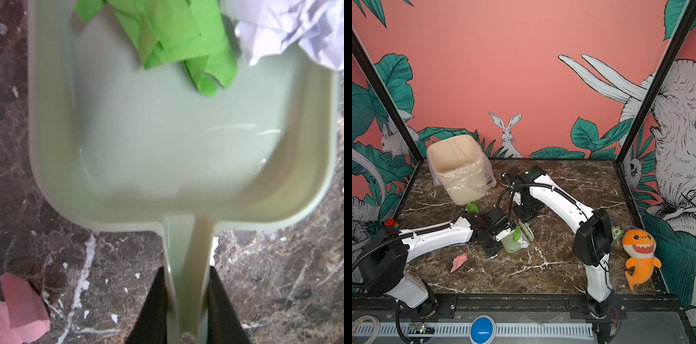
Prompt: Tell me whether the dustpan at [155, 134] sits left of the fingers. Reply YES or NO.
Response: YES

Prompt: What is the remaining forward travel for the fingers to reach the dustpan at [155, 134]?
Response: 0.031m

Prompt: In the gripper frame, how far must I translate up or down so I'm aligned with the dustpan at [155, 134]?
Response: up 0.058m

